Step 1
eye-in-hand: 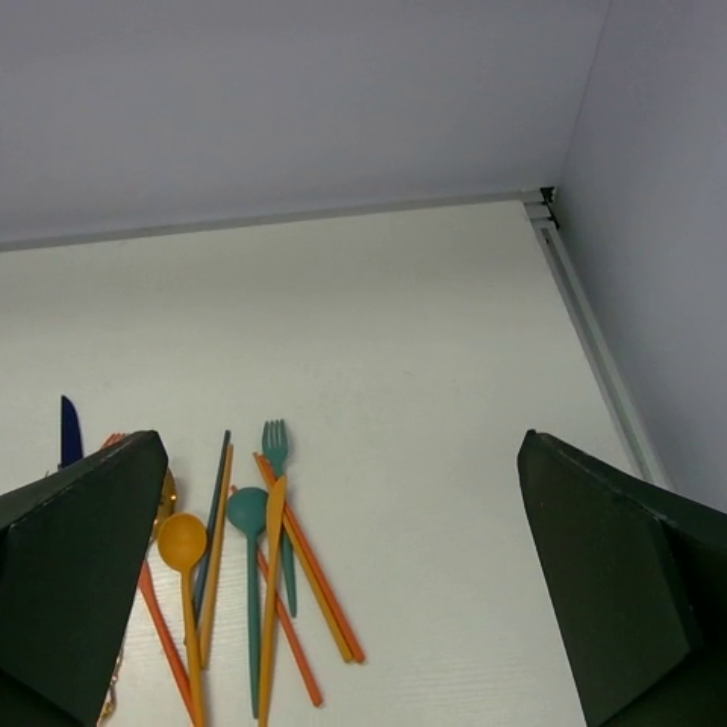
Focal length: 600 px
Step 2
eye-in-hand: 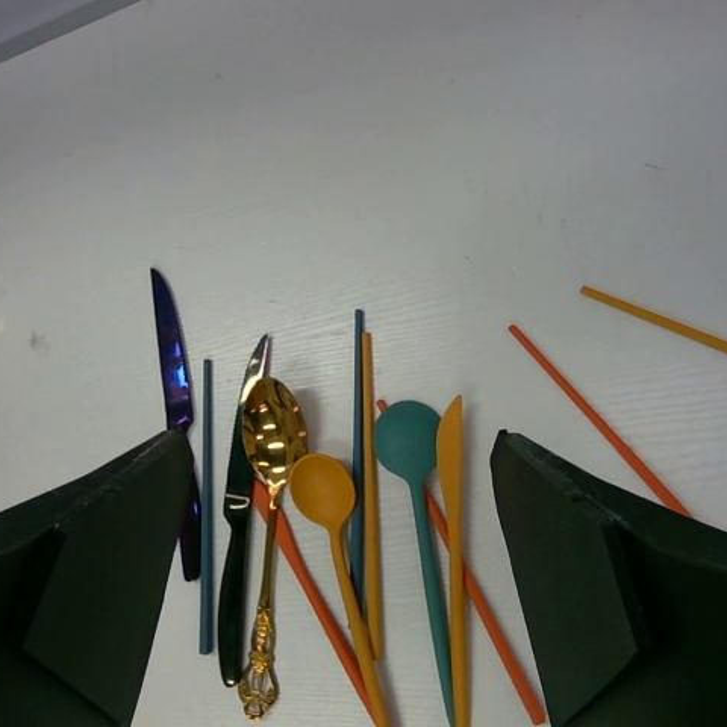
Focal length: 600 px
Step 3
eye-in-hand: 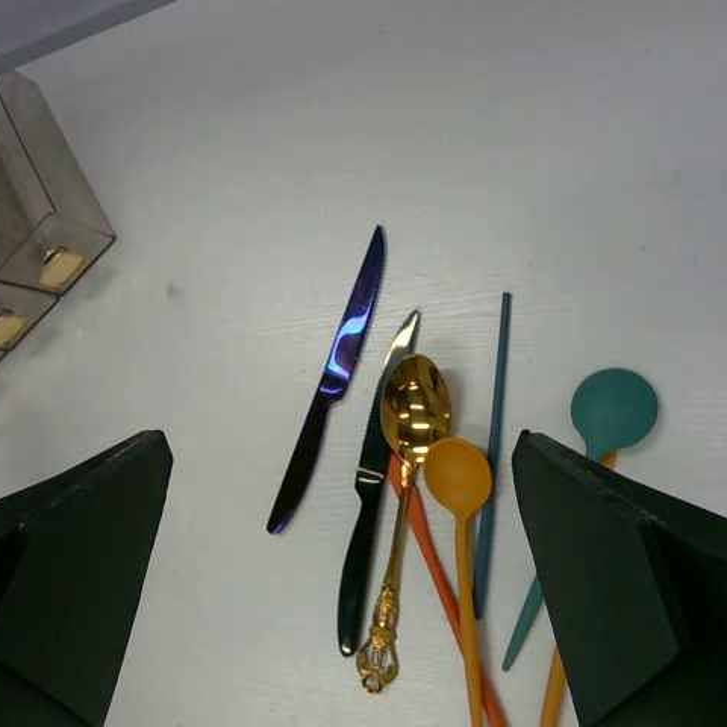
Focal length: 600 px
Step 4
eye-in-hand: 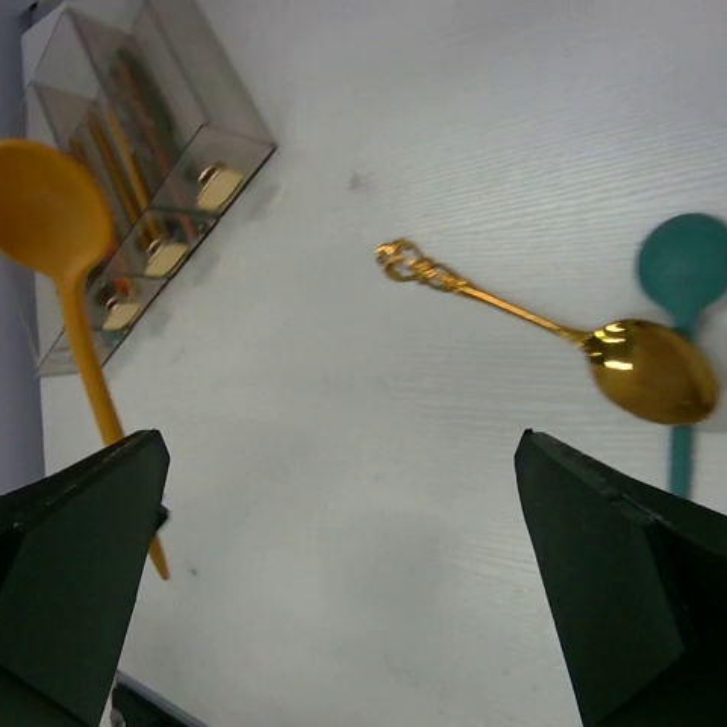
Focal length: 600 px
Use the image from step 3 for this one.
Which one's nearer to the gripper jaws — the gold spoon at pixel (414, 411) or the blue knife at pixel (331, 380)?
The gold spoon.
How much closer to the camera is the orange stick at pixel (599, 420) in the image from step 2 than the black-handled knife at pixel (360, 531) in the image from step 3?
2.3 inches.
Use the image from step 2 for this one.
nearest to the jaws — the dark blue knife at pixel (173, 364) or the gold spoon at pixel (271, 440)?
The gold spoon.
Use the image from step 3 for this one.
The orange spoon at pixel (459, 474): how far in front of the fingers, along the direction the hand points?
Around 3.6 inches.
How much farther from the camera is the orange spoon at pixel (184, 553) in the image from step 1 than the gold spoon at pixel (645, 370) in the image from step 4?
8.8 inches.
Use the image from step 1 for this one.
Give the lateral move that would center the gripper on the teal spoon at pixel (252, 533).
Left 2.8 inches.
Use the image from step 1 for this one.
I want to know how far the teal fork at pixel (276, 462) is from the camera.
Around 20.7 inches.
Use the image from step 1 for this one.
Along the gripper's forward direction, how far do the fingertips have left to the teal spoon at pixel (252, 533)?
Around 5.1 inches.
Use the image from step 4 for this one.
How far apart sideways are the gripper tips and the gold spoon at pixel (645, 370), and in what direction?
Right 5.2 inches.
